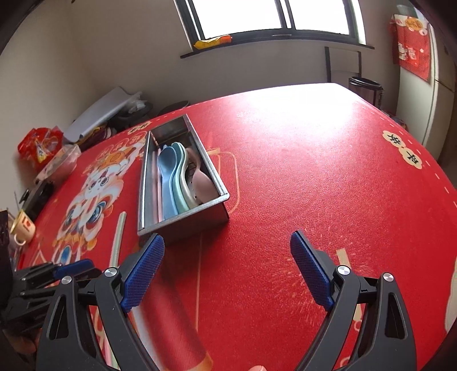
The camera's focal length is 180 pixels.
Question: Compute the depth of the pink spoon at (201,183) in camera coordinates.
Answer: About 19.6 centimeters from the camera.

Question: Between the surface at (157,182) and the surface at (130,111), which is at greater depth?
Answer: The surface at (130,111) is deeper.

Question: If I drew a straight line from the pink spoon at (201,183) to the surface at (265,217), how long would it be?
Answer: approx 7.9 centimeters

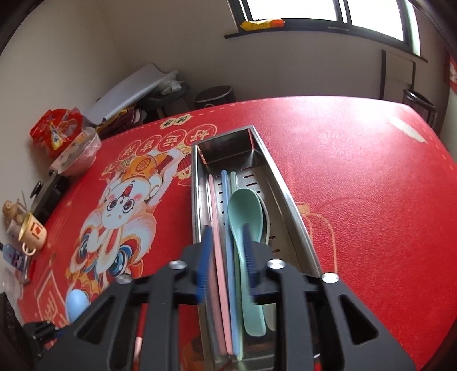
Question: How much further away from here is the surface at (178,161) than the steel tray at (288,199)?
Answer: 16.2 centimeters more distance.

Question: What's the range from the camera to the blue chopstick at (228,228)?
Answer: It's roughly 17.9 centimeters from the lens.

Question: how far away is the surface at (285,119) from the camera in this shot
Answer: About 31.5 centimeters from the camera.

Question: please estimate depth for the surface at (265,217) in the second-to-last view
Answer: Approximately 18.1 centimeters.

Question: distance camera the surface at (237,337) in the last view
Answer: 10.9 centimeters from the camera.

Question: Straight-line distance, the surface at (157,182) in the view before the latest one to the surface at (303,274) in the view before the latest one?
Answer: That's roughly 22.6 centimeters.

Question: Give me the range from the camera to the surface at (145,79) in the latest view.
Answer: 89.1 centimeters or so.

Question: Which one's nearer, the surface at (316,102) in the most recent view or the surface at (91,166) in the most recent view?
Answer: It looks like the surface at (316,102) in the most recent view is nearer.

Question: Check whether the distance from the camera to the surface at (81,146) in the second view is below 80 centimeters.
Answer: Yes.

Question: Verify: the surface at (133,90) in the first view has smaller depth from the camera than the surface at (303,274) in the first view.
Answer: No.

